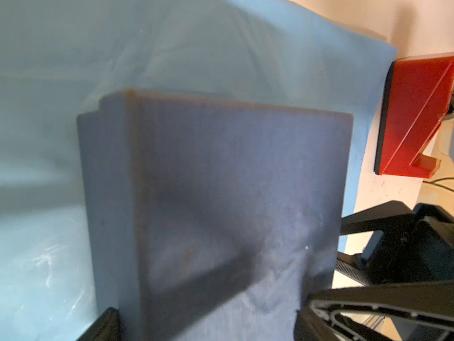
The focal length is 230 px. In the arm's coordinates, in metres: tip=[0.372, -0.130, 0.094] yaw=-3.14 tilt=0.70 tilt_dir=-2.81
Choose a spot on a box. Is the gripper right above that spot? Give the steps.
Box: at (230, 204)
Where the gripper would land: (209, 319)
Gap right in the image ≈ 0.012 m
Gap up in the image ≈ 0.043 m
Image right, in the arm's axes = (cos(yaw), sin(yaw)) = (cos(-3.14), sin(-3.14)) = (-1.000, -0.002)
Image up, in the arm's axes = (-sin(yaw), cos(yaw)) = (0.002, -1.000)
Move = gap right × image right + gap up × image up = 0.012 × (-1.000, -0.002) + 0.043 × (0.002, -1.000) = (-0.012, -0.043) m
Target = tip + move = (0.372, -0.130) + (-0.012, -0.043) = (0.360, -0.173) m
Distance to move = √((-0.012)² + (-0.043)²) = 0.045 m
Lined up (within 0.02 m)? 0.045 ≥ 0.02, so no
